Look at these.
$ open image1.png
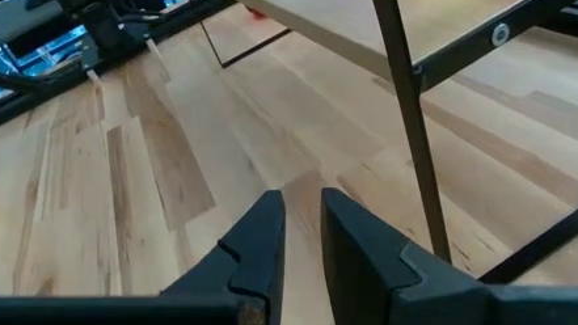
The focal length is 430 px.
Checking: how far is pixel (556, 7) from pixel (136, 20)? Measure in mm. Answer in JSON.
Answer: {"answer_mm": 697}
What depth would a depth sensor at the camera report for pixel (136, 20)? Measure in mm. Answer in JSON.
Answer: {"answer_mm": 712}
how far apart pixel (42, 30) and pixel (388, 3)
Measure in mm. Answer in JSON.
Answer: {"answer_mm": 1028}
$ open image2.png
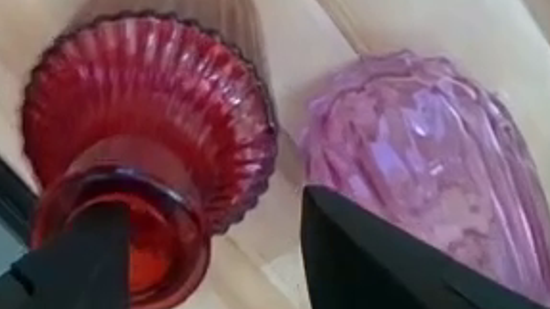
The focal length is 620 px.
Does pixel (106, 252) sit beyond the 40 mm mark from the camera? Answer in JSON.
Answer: {"answer": true}
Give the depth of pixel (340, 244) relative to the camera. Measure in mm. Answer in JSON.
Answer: {"answer_mm": 89}
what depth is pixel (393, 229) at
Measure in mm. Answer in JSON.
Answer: {"answer_mm": 93}
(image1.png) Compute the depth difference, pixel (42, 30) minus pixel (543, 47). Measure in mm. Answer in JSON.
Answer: {"answer_mm": 561}
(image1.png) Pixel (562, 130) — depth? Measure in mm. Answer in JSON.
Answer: {"answer_mm": 289}
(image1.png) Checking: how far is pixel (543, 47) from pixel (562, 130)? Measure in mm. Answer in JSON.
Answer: {"answer_mm": 106}
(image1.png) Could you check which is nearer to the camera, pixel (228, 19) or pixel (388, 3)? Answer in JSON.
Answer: {"answer": "pixel (388, 3)"}
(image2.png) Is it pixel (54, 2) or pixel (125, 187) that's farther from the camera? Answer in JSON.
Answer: {"answer": "pixel (54, 2)"}
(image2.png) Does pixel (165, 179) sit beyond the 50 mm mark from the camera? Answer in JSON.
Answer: {"answer": true}
